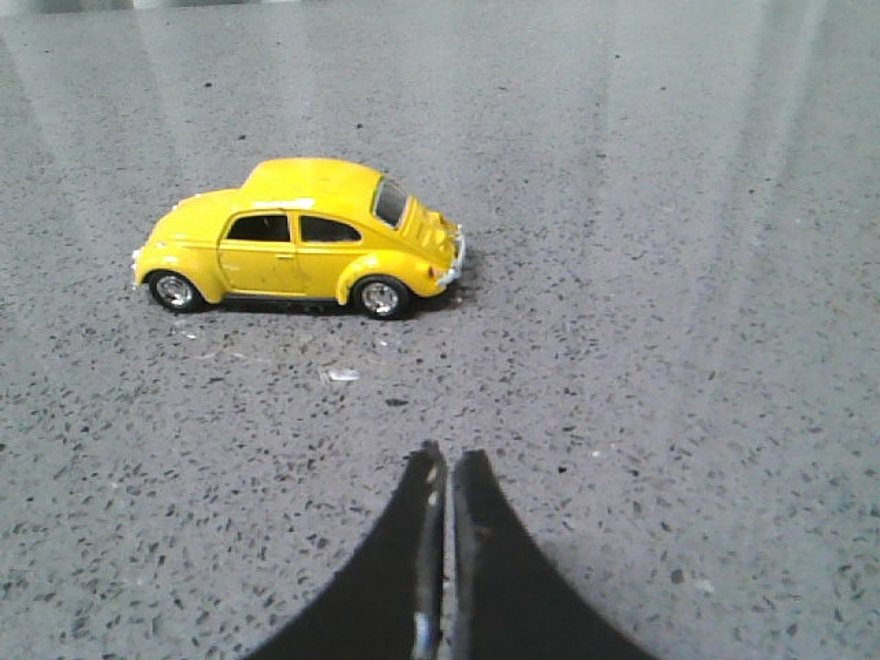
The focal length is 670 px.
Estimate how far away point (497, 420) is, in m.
0.184
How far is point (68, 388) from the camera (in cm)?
20.1
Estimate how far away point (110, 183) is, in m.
0.311
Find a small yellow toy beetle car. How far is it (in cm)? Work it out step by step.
Location: (312, 227)
Edges: (152, 231), (464, 242)
Size in the image = √((464 − 152)² + (242 − 231)²) = 312 px
Physical size ≈ 10.5 cm
Depth = focal length × physical size ÷ size in the image = 670 × 10.5 ÷ 312 = 22.5 cm
